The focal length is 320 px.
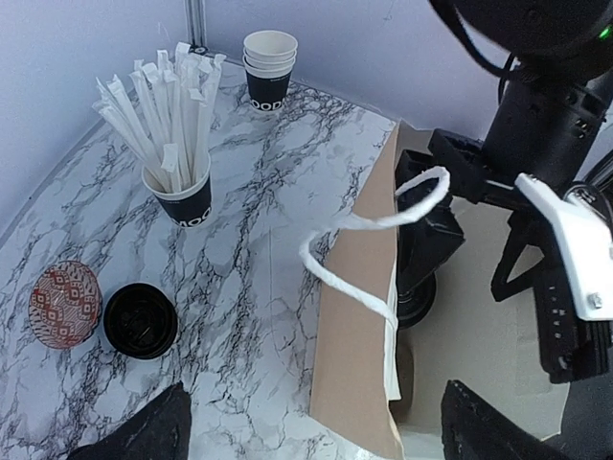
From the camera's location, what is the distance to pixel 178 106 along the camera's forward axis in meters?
0.310

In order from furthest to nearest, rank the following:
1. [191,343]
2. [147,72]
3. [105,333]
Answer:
[191,343], [105,333], [147,72]

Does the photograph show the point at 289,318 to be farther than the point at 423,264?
Yes

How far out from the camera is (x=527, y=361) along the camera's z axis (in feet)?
0.608

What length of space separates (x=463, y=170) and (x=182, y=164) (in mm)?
303

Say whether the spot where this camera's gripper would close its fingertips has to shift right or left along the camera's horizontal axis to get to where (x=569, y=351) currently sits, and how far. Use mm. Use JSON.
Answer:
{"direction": "right", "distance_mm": 99}

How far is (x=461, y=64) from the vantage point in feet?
1.699

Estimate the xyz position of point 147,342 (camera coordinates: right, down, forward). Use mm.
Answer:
(-196, 126, 338)

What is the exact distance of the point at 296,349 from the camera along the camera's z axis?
39.0 cm

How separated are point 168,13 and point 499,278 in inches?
30.96

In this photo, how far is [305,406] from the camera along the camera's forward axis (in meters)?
0.357

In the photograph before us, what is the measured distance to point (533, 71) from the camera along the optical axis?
112 millimetres

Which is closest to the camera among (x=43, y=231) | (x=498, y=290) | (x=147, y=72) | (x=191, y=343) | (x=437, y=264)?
(x=437, y=264)

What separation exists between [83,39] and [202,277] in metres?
0.483

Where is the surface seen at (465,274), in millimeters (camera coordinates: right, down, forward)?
(140, 35, 274)

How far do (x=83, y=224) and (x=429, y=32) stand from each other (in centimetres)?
68.7

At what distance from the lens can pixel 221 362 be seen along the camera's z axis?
1.213 feet

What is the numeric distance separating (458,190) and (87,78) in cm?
65.0

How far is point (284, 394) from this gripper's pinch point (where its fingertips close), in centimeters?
30.6

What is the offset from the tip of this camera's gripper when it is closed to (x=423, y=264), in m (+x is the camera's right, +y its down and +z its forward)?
(0.058, -0.038, 0.072)

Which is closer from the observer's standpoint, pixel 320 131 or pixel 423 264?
pixel 423 264

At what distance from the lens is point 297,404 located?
35.8 centimetres

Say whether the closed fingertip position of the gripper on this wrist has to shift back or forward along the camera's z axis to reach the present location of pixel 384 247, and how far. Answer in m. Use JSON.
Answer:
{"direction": "forward", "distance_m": 0.066}

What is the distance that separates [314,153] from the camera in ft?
1.773

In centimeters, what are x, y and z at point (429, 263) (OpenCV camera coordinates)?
(6.2, 1.4, 16.3)

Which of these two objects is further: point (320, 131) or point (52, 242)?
point (320, 131)

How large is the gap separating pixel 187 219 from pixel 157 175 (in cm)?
8.0
